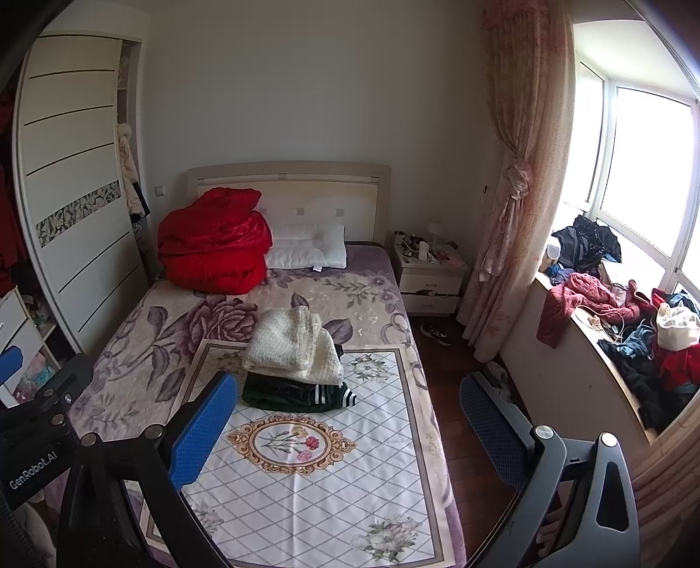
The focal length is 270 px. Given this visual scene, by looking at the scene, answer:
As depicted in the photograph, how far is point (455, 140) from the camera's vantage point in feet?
5.77

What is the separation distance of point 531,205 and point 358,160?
1.28 metres

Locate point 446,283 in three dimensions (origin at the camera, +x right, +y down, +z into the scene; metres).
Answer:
(0.857, -0.166, 2.283)

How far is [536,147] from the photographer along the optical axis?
1.21 metres

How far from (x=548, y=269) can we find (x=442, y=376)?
1.20 meters

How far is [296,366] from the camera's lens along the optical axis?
89.4cm

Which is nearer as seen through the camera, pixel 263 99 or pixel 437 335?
pixel 263 99

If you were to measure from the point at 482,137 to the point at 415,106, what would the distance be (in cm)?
61.0

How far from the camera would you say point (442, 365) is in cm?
210.8

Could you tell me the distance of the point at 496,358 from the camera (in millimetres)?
2163

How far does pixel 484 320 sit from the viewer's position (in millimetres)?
2089

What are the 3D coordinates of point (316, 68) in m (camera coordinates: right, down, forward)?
(-0.225, -1.677, 1.411)

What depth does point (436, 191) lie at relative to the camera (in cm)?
203.0

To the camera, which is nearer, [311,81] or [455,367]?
[311,81]

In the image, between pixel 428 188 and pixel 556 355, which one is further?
pixel 428 188

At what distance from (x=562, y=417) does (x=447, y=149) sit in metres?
2.17

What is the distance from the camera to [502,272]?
1.79m

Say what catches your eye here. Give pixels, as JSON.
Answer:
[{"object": "bed", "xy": [145, 315]}]
